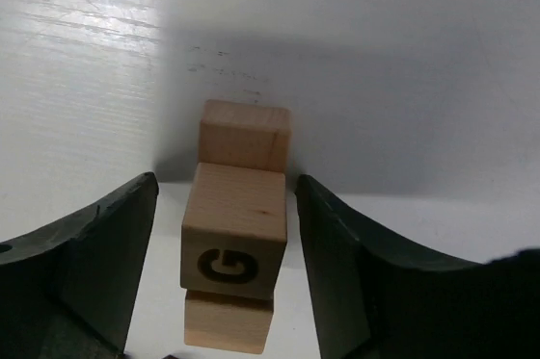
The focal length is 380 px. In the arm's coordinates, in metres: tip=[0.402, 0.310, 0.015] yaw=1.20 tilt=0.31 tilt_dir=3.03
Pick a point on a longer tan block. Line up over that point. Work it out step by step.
Longer tan block: pixel (219, 320)
Spot straight below the gripper: (225, 182)
Error right in the image ≈ 0.002 m
Error up in the image ≈ -0.026 m
Image right, in the arm's axes = (cos(yaw), sin(yaw)) = (cos(1.20), sin(1.20)) = (0.362, 0.932)
Image up, in the arm's axes = (-sin(yaw), cos(yaw)) = (-0.932, 0.362)
Move = error right × image right + error up × image up = 0.002 × (0.362, 0.932) + (-0.026) × (-0.932, 0.362) = (0.025, -0.008) m
Target = tip + move = (0.402, 0.310) + (0.025, -0.008) = (0.427, 0.302) m
Distance to move = √(0.025² + (-0.008)²) = 0.026 m
Lined up to begin with (within 0.02 m)? 0.026 ≥ 0.02, so no
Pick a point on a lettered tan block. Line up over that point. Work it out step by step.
Lettered tan block: pixel (234, 224)
Spot straight below the gripper: (225, 182)
Error right in the image ≈ 0.007 m
Error up in the image ≈ 0.015 m (measured parallel to the ground, though from here the point appears below the landing spot)
Image right, in the arm's axes = (cos(yaw), sin(yaw)) = (cos(1.20), sin(1.20)) = (0.362, 0.932)
Image up, in the arm's axes = (-sin(yaw), cos(yaw)) = (-0.932, 0.362)
Move = error right × image right + error up × image up = 0.007 × (0.362, 0.932) + 0.015 × (-0.932, 0.362) = (-0.011, 0.012) m
Target = tip + move = (0.402, 0.310) + (-0.011, 0.012) = (0.391, 0.322) m
Distance to move = √((-0.011)² + 0.012²) = 0.016 m
Lined up to begin with (within 0.02 m)? 0.016 < 0.02, so yes
